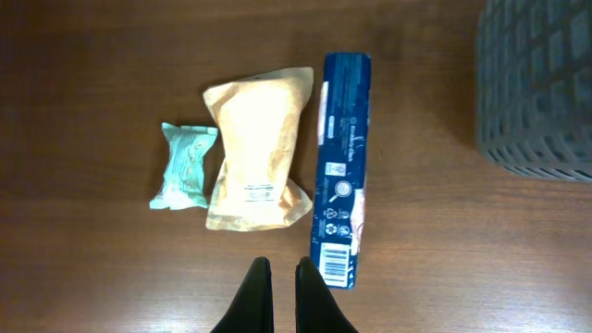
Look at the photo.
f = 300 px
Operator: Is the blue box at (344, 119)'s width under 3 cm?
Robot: No.
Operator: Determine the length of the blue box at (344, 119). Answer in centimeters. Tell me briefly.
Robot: close to 26.3 cm
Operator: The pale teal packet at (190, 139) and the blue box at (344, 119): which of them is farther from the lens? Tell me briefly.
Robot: I think the pale teal packet.
